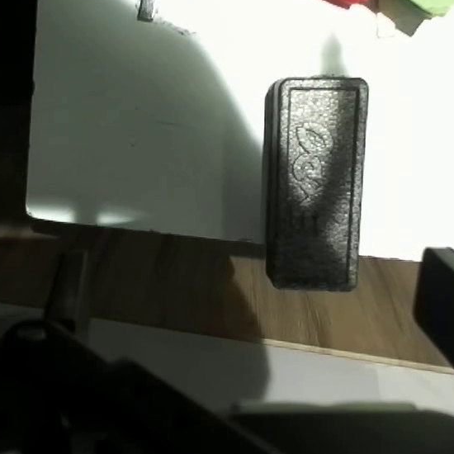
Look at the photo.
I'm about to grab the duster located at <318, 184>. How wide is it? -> roughly 0.056 m
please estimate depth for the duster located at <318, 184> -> roughly 0.361 m
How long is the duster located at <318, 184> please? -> roughly 0.126 m
